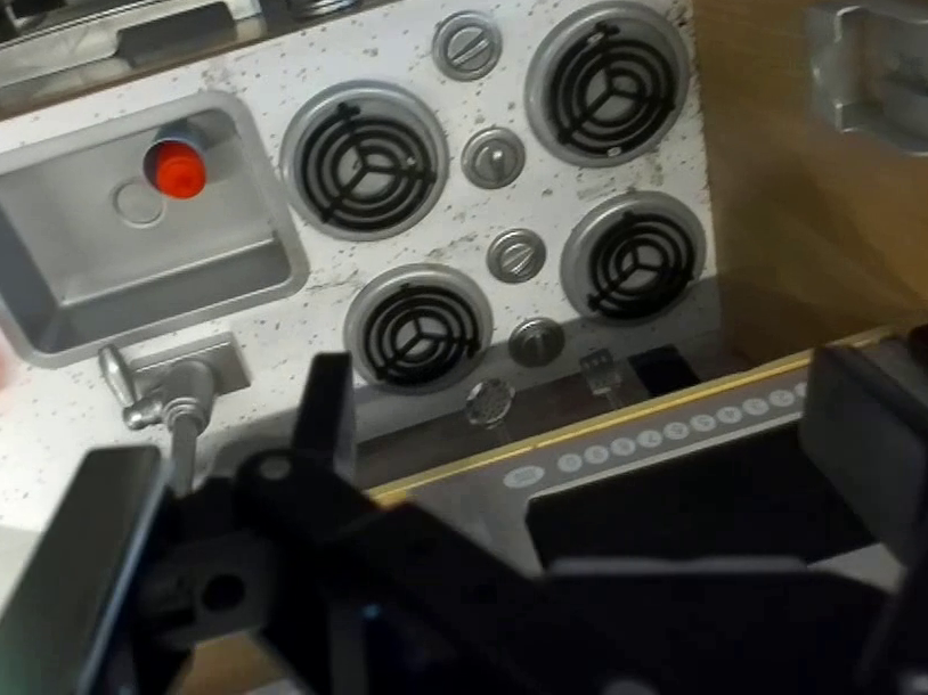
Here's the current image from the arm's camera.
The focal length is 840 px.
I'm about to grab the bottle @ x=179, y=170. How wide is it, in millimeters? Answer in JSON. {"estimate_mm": 45}
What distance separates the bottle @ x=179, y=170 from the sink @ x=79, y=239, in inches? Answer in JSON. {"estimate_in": 6.7}
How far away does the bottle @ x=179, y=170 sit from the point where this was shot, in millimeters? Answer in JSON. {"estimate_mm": 608}
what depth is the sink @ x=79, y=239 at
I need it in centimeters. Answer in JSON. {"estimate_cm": 71.9}
